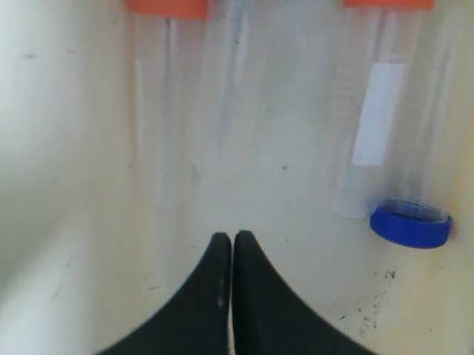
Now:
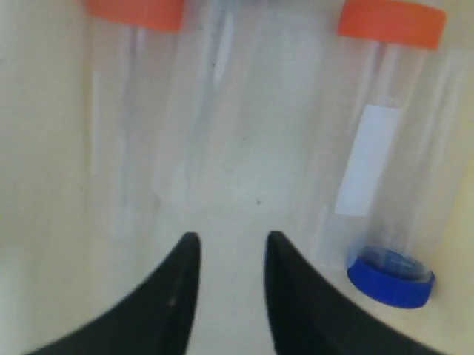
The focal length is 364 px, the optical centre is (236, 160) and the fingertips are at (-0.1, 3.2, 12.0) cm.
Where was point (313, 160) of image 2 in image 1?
[330, 121]
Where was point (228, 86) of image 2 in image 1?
[250, 66]
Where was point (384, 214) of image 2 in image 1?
[398, 162]
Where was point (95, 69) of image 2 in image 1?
[138, 59]
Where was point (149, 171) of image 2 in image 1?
[187, 146]
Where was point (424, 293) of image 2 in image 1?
[443, 233]
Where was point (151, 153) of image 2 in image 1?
[188, 130]
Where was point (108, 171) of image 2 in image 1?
[152, 149]
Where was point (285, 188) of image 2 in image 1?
[308, 150]
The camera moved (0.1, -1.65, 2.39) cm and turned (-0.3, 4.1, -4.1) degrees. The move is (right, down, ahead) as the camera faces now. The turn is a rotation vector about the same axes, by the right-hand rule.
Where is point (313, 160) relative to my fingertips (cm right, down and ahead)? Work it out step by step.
In image 1: (330, 121)
Lens distortion: small
Corrected for the turn = (330, 121) rotated by (0.3, -4.1, 4.1) degrees = (305, 126)
Disparity in y = 126 - 160 = -34 px
Pixels from centre = 126 - 160 = -34 px
Depth = (focal length · move down - pixels from centre · move ahead) / disparity = (364 · (-1.65) - (-34) · 2.39) / (-34) = (-600.6 - (-81.26)) / (-34) = -519.34 / (-34) = 15.3 cm
Right of the camera = (x - centre x) · depth / focal length = (313 - 236) · 15.3 / 364 = 3.2 cm
Down from the camera = (y - centre y) · depth / focal length = (160 - 160) · 15.3 / 364 = 0.0 cm
From the fingertips = (right, down, depth) - fingertips = (3.2, 0.0, 15.3) - (-0.1, 3.2, 12.0) = (3.3, -3.2, 3.3) cm
Between the fingers? no
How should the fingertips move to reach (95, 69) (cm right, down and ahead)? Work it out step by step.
In image 1: (138, 59)
Lens distortion: small
Corrected for the turn = (138, 59) rotated by (0.3, -4.1, 4.1) degrees = (117, 47)
Disparity in x = 117 - 95 = 22 px
Pixels from centre = 117 - 236 = -119 px
Depth = (focal length · move right - pixels from centre · move ahead) / disparity = (364 · 0.1 - (-119) · 2.39) / 22 = (36.4 - (-284.41)) / 22 = 320.81 / 22 = 14.6 cm
Right of the camera = (x - centre x) · depth / focal length = (95 - 236) · 14.6 / 364 = -5.7 cm
Down from the camera = (y - centre y) · depth / focal length = (69 - 160) · 14.6 / 364 = -3.6 cm
From the fingertips = (right, down, depth) - fingertips = (-5.7, -3.6, 14.6) - (-0.1, 3.2, 12.0) = (-5.6, -6.8, 2.6) cm
Between the fingers? no
